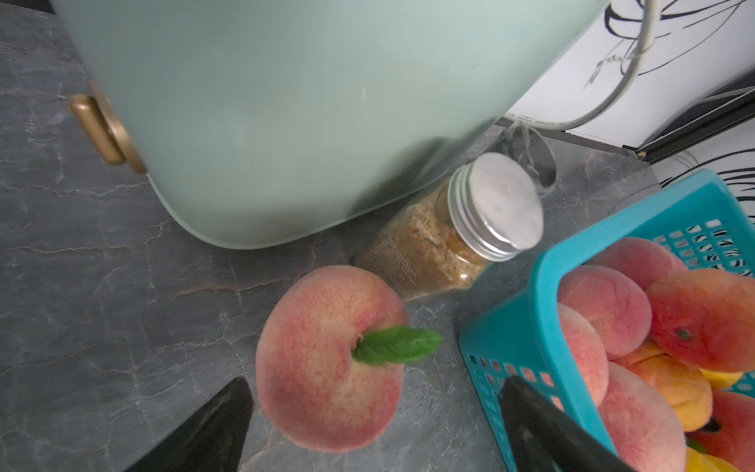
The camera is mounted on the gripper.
The separation between the fingertips and the silver-lidded spice jar near (x=449, y=240) measures 6.4 centimeters.
